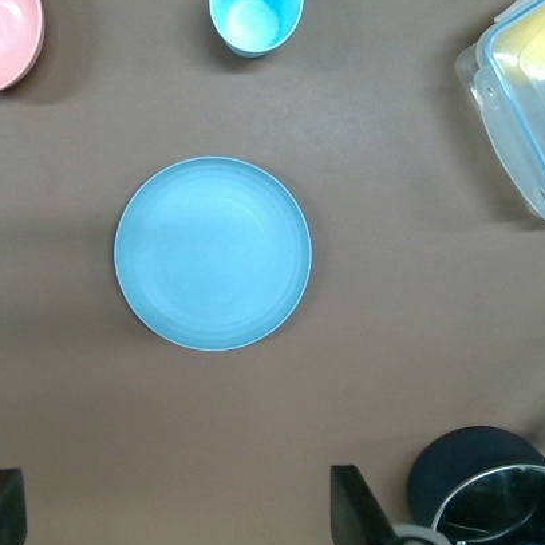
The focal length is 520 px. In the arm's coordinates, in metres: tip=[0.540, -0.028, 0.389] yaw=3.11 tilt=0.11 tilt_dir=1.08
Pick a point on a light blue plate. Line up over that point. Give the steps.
Light blue plate: at (212, 239)
Spot straight below the gripper: (218, 261)
Error right in the picture ≈ -0.007 m
Error up in the picture ≈ 0.023 m
Picture right, in the arm's axes = (cos(yaw), sin(yaw)) = (cos(3.11), sin(3.11)) = (-1.000, 0.032)
Picture up, in the arm's axes = (-sin(yaw), cos(yaw)) = (-0.032, -1.000)
Move = error right × picture right + error up × picture up = -0.007 × (-1.000, 0.032) + 0.023 × (-0.032, -1.000) = (0.006, -0.023) m
New position = tip + move = (0.540, -0.028) + (0.006, -0.023) = (0.546, -0.051) m
Length of the move = √(0.006² + (-0.023)²) = 0.024 m
Lined up to begin with (within 0.02 m)? 0.024 ≥ 0.02, so no
